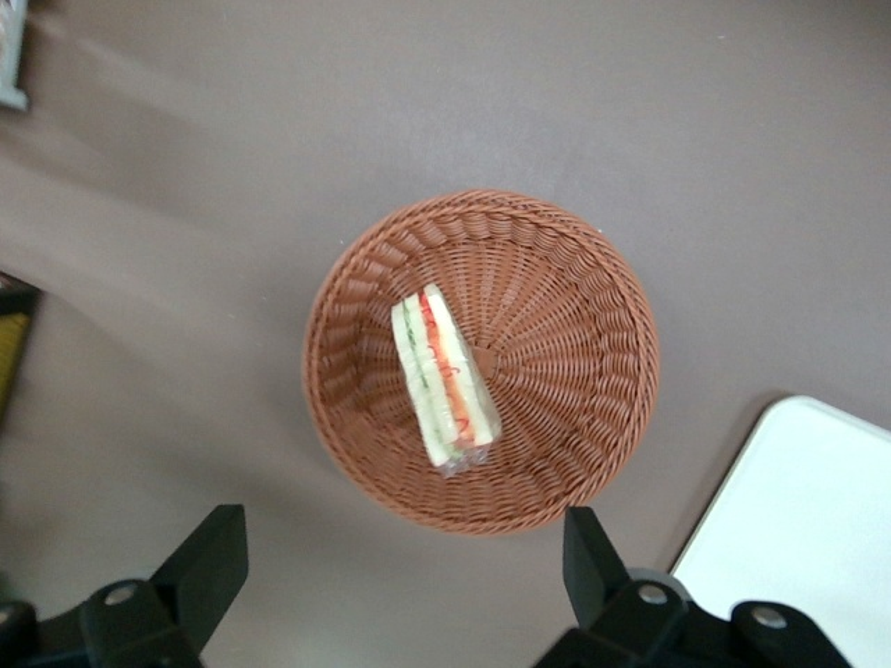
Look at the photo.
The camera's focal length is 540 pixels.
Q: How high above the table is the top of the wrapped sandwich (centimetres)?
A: 12.7
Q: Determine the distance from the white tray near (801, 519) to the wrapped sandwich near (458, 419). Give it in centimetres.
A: 37.4
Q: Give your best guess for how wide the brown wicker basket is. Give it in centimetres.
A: 28.9
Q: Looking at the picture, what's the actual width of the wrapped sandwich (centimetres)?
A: 5.4
